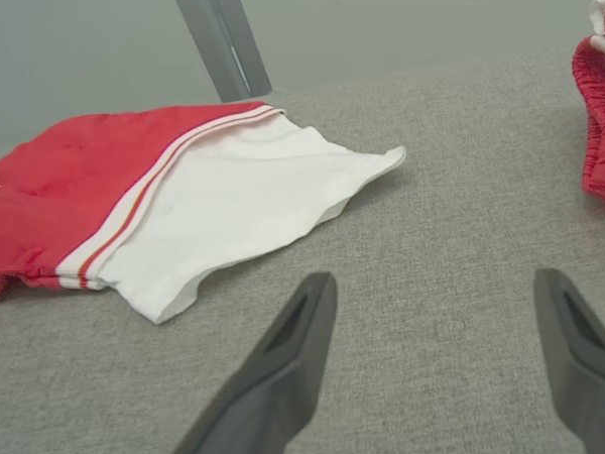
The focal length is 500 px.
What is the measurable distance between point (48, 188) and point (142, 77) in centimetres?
46.1

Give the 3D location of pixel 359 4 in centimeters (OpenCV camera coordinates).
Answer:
(7.3, -28.2, 64.3)

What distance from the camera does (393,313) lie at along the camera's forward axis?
7.17 inches

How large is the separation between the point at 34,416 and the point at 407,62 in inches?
23.94

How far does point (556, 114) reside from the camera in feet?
0.852

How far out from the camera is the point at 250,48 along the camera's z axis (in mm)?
696

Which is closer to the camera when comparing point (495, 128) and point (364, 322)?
point (364, 322)

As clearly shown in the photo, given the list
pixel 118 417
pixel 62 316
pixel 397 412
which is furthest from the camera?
pixel 62 316

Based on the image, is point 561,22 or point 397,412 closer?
point 397,412

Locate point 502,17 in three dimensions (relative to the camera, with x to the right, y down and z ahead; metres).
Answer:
(0.259, -0.275, 0.622)

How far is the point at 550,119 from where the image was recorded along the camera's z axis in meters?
0.258

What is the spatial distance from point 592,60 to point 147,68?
618mm

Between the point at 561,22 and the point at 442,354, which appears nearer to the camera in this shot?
the point at 442,354

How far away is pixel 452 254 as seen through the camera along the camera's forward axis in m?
0.196

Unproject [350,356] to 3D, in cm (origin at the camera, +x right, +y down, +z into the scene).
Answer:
(1.7, 4.6, 17.4)

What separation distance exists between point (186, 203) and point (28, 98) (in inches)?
23.87

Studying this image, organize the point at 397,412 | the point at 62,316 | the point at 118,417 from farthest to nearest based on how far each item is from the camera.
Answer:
the point at 62,316 > the point at 118,417 > the point at 397,412

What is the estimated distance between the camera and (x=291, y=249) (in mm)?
226

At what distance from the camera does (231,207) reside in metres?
0.250

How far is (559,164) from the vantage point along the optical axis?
0.222 metres

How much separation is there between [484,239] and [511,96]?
0.138 m

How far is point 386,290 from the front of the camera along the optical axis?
0.192m

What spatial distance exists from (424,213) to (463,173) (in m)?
0.035
